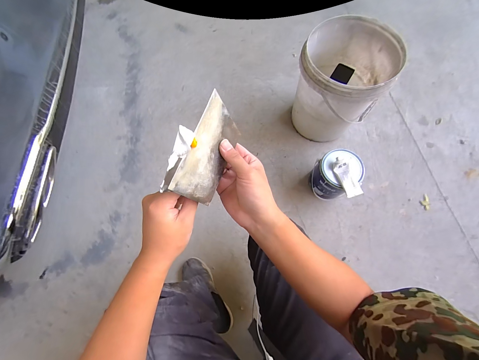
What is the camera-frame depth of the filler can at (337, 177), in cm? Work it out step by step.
Edges: (310, 174), (364, 174)
True span across the view: about 20.4 cm
Span in the image = 364 - 310 = 54 px
Focal length: about 200 px
Distance = focal length * true span / span in the image = 200 * 20.4 / 54 = 75.6 cm
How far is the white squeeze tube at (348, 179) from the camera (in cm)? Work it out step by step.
Edges: (336, 157), (355, 196)
True span across the view: about 14.3 cm
Span in the image = sqrt((355 - 336)^2 + (196 - 157)^2) = 43 px
Distance = focal length * true span / span in the image = 200 * 14.3 / 43 = 66.5 cm
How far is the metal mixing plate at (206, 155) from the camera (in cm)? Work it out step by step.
Edges: (216, 90), (171, 191)
True span across the view: about 14.9 cm
Span in the image = sqrt((216 - 171)^2 + (191 - 90)^2) = 111 px
Distance = focal length * true span / span in the image = 200 * 14.9 / 111 = 26.8 cm
